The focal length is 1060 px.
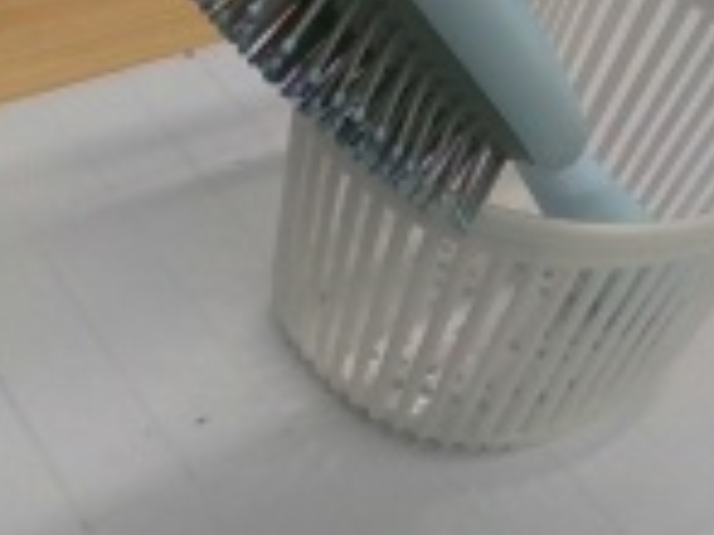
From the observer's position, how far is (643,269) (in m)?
0.234

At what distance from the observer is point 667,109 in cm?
32.0

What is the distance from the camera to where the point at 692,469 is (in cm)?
30.5

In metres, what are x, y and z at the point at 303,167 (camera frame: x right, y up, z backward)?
(-0.013, 0.023, -0.251)

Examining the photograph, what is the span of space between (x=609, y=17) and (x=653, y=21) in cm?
1.3

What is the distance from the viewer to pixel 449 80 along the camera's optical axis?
0.188 m

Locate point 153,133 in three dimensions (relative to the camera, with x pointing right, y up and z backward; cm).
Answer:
(-6.9, 4.4, -35.0)

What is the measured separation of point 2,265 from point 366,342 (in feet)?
0.366

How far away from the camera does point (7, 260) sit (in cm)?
29.9

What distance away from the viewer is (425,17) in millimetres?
172

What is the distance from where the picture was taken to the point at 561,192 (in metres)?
0.226

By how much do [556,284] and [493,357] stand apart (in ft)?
0.100

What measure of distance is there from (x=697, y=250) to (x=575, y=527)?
0.088m

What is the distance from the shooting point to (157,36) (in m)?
0.412

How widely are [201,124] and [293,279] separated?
10.1 centimetres

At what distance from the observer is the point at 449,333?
257 millimetres

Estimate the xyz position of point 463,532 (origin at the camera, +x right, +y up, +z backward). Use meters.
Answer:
(0.027, -0.069, -0.273)

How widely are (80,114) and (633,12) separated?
17.6 centimetres
